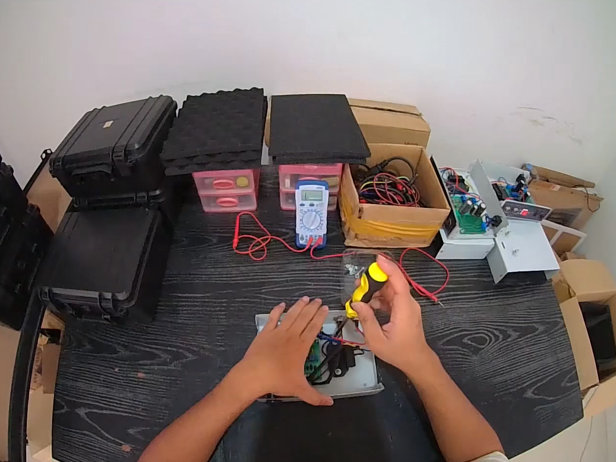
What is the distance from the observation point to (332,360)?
1.513ft

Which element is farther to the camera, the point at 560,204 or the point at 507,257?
the point at 560,204

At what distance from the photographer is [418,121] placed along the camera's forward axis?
37.82 inches

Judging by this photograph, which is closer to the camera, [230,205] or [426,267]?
[426,267]

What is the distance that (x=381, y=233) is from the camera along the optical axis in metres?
0.602

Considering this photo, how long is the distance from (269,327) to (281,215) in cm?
32.1

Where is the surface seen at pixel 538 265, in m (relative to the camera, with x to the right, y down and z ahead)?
(0.561, 0.075, 0.565)

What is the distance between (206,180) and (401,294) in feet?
1.591

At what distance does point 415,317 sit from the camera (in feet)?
1.118

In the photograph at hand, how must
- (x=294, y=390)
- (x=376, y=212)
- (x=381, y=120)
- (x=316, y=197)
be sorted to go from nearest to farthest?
(x=294, y=390) < (x=376, y=212) < (x=316, y=197) < (x=381, y=120)

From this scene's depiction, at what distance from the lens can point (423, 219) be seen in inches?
22.02

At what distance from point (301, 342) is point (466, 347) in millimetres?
348

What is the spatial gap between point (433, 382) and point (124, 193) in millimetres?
679

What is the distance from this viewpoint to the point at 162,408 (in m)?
0.414

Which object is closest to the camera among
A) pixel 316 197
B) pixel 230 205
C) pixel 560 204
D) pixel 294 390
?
pixel 294 390

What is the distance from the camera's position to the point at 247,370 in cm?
36.9

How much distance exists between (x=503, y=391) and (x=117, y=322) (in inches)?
31.63

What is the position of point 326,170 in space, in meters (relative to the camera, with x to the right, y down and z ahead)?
(0.038, -0.125, 0.607)

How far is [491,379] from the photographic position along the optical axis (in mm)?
465

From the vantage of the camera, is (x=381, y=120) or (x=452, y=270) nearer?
(x=452, y=270)

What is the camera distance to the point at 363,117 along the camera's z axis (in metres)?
0.920

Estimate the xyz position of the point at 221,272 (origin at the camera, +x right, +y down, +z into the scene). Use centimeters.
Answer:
(-17.7, 8.5, 59.1)

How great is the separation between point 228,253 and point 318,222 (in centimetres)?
20.3
